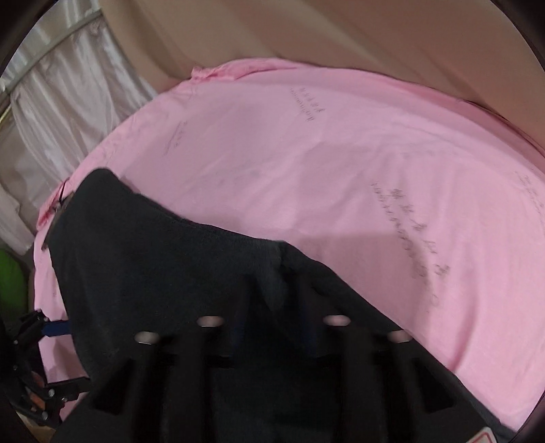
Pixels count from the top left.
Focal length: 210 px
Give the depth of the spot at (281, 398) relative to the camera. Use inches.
2.9 inches.
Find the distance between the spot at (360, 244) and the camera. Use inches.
4.9 inches.
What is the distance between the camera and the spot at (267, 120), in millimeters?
234 millimeters.
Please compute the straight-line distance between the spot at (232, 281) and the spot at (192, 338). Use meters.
0.053 meters.
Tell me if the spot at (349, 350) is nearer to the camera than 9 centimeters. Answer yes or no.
Yes.
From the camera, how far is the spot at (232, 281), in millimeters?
116 millimeters.
